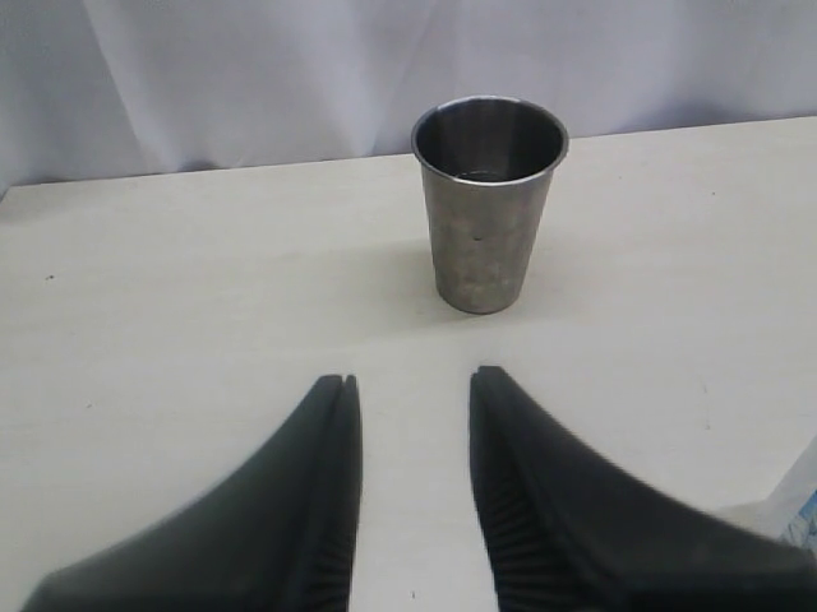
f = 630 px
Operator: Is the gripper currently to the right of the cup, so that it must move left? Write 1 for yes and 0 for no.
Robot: 0
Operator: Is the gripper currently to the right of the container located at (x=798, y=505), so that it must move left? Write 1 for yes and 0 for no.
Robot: 0
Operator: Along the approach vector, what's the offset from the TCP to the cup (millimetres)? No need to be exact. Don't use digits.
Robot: two hundred thirty-five millimetres
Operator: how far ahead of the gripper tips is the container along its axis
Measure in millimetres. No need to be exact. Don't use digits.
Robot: one hundred twenty-nine millimetres
